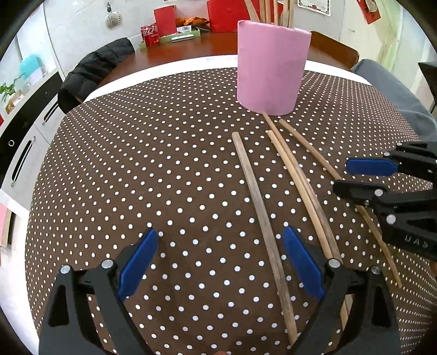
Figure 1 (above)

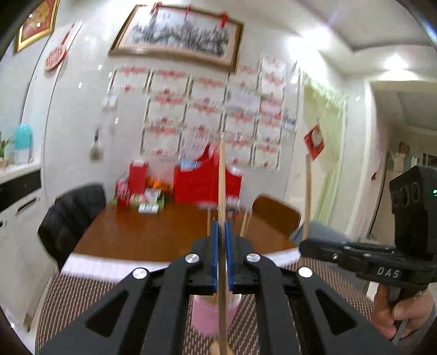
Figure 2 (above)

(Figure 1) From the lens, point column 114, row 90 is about 26 centimeters away.
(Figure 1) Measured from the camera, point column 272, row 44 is 11 centimeters away.
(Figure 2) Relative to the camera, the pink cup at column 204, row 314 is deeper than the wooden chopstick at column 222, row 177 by 6 centimeters.
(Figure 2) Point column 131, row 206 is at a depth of 77 centimeters.
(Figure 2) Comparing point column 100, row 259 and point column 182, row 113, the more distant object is point column 182, row 113.
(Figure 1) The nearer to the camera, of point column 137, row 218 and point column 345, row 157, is point column 137, row 218.
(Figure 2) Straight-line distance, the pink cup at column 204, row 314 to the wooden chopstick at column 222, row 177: 22 centimeters.
